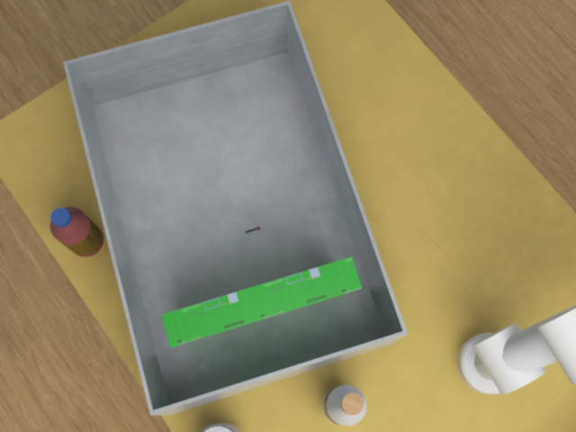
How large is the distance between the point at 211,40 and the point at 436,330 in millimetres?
649

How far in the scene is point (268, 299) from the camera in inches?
40.72

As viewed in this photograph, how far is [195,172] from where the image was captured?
130.6 cm

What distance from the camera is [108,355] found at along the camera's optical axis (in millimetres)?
2072

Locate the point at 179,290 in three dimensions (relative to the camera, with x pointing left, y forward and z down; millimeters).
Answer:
(192, 1245, 132)

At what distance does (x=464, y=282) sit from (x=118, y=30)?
1609mm

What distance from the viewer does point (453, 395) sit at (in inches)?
47.25

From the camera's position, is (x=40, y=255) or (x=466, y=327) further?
(x=40, y=255)

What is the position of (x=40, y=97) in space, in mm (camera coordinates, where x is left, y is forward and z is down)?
(475, 1350, -228)

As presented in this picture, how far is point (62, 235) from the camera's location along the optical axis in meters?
1.15

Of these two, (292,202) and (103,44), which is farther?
(103,44)

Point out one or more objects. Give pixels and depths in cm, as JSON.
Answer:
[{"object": "bottle", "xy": [345, 405], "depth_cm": 97.2}]

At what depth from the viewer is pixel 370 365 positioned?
1213 millimetres

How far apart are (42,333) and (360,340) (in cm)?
122.5

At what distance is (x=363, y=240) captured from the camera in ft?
3.83

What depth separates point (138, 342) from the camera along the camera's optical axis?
1071 mm

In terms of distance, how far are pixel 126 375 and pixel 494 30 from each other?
163.7cm

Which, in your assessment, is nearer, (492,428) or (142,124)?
(492,428)
